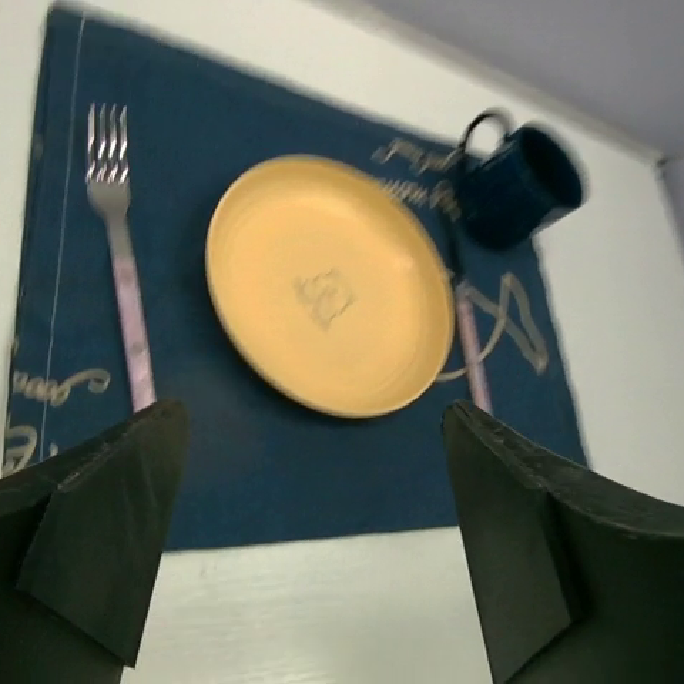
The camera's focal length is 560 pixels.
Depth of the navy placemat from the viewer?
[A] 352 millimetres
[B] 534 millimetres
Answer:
A
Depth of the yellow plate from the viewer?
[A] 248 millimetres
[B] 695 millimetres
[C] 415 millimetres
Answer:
C
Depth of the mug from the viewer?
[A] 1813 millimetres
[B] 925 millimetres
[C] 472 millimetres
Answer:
C
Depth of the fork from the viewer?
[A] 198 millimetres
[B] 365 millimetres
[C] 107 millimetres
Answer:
B
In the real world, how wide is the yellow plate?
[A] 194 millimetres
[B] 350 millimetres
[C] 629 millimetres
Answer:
A
